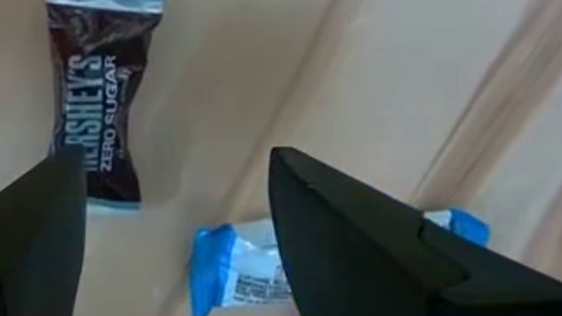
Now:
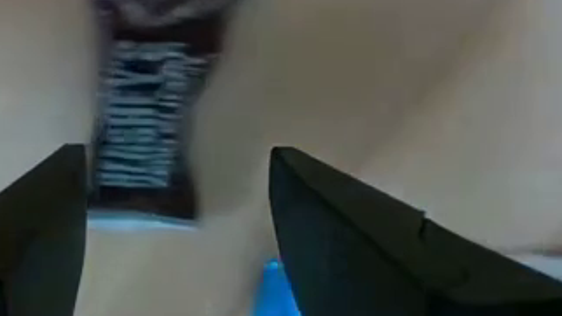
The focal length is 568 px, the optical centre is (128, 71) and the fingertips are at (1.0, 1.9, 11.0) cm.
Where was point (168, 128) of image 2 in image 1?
[109, 120]
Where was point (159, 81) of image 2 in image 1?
[101, 84]
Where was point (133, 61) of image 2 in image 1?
[82, 70]
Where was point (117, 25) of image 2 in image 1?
[69, 46]
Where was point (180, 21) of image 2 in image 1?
[114, 42]
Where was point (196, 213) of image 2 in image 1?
[139, 197]
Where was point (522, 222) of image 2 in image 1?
[387, 185]
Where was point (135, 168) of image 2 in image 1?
[88, 154]
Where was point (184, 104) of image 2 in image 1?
[120, 103]
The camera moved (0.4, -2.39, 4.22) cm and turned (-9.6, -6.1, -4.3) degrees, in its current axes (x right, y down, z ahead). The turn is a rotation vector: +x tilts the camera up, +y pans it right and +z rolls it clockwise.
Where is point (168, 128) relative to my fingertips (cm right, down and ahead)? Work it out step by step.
Same point in image 1: (109, 120)
Lens distortion: small
Without the rotation = (109, 120) rotated by (9.6, 6.1, 4.3) degrees = (170, 25)
Disparity in y = 25 − 128 = -103 px
Pixels from centre = 25 − 71 = -46 px
Depth = (focal length × move down − pixels from centre × move ahead) / disparity = (568 × (-2.39) − (-46) × 4.22) / (-103) = (-1357.52 − (-194.12)) / (-103) = -1163.4 / (-103) = 11.3 cm
Right of the camera = (x − centre x) × depth / focal length = (168 − 128) × 11.3 / 568 = 0.8 cm
Down from the camera = (y − centre y) × depth / focal length = (128 − 71) × 11.3 / 568 = 1.1 cm
Offset = (right, down, depth) − fingertips = (0.8, 1.1, 11.3) − (1.0, 1.9, 11.0) = (-0.2, -0.8, 0.3) cm
Between the fingers? maybe
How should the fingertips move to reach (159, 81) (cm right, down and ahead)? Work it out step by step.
Same point in image 1: (101, 84)
Lens distortion: small
Without the rotation = (101, 84) rotated by (9.6, 6.1, 4.3) degrees = (164, -12)
Disparity in y = -12 − 81 = -93 px
Pixels from centre = -12 − 71 = -83 px
Depth = (focal length × move down − pixels from centre × move ahead) / disparity = (568 × (-2.39) − (-83) × 4.22) / (-93) = (-1357.52 − (-350.26)) / (-93) = -1007.26 / (-93) = 10.8 cm
Right of the camera = (x − centre x) × depth / focal length = (159 − 128) × 10.8 / 568 = 0.6 cm
Down from the camera = (y − centre y) × depth / focal length = (81 − 71) × 10.8 / 568 = 0.2 cm
Offset = (right, down, depth) − fingertips = (0.6, 0.2, 10.8) − (1.0, 1.9, 11.0) = (-0.4, -1.7, -0.2) cm
Between the fingers? maybe
